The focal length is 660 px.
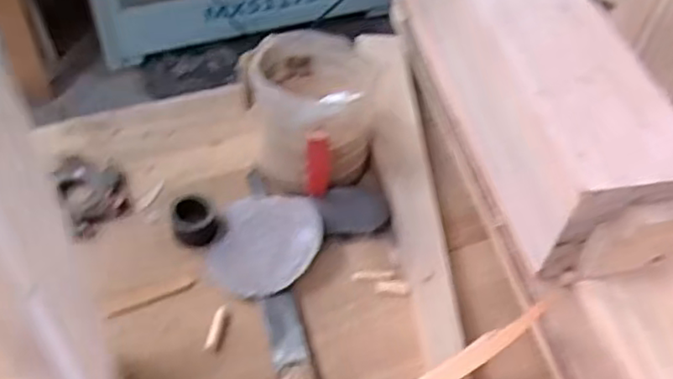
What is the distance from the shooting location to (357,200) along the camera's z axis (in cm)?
66.3

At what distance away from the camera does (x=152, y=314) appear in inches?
23.78

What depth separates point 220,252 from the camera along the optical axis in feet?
2.106

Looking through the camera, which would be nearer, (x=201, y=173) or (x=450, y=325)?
(x=450, y=325)

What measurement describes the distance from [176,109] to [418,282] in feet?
1.169

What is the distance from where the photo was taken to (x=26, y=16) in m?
1.668

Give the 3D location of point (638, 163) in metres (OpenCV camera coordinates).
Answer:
(0.233, -0.020, 0.510)

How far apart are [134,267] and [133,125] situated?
191 mm

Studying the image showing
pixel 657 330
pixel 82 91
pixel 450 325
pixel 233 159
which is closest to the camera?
pixel 657 330

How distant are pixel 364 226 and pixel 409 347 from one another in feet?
0.412

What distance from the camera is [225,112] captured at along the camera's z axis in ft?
2.527

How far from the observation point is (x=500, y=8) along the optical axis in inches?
24.44

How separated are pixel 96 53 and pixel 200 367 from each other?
147.6cm

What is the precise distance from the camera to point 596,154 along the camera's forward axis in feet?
1.683

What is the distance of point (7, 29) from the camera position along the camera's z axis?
5.155 feet

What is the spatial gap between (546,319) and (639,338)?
72mm

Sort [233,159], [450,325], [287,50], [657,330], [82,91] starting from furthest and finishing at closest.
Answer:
[82,91] > [233,159] > [287,50] > [450,325] > [657,330]

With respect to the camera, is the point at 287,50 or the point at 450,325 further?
the point at 287,50

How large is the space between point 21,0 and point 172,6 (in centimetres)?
36.6

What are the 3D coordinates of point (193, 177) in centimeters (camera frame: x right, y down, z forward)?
(-15.5, -1.3, 71.7)

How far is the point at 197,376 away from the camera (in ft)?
1.860

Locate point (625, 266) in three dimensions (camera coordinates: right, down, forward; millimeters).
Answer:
(242, 64, 554)

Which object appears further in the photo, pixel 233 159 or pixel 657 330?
pixel 233 159
